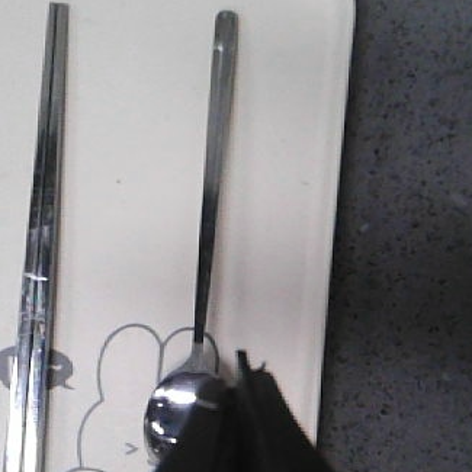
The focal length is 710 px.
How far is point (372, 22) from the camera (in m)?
0.289
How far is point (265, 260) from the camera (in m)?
0.283
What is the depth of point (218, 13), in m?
0.288
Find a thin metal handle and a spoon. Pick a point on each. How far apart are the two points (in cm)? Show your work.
Thin metal handle: pixel (225, 21), depth ~ 28.8 cm
Spoon: pixel (175, 397), depth ~ 27.6 cm
Offset across the image ~ 15.0 cm
Depth offset = 28.8 - 27.6 = 1.2 cm
Total distance = sqrt(offset across the image**2 + depth offset**2) = sqrt(15.0**2 + 1.2**2) = 15.0 cm
